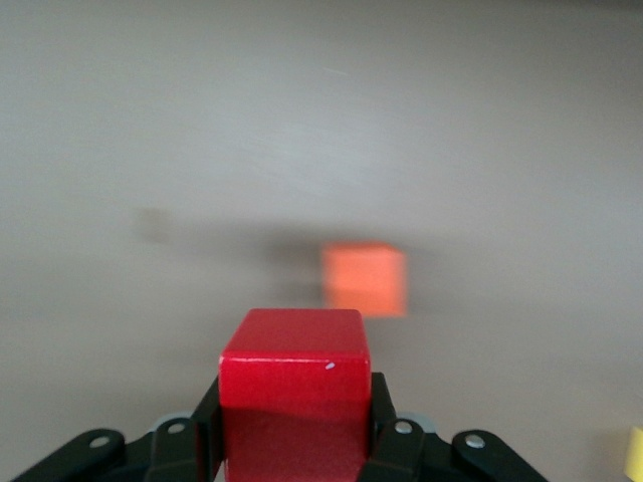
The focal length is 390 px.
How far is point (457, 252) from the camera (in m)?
0.335
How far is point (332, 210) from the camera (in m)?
0.327
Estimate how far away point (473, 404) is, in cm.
35.5
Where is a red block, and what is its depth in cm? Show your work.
Pixel: (293, 366)
Endpoints: (220, 395), (370, 395)
Span in pixels = 370 - 220 = 150 px
Actual span: about 5.1 cm
Distance = focal length * actual span / span in pixels = 390 * 5.1 / 150 = 13.3 cm
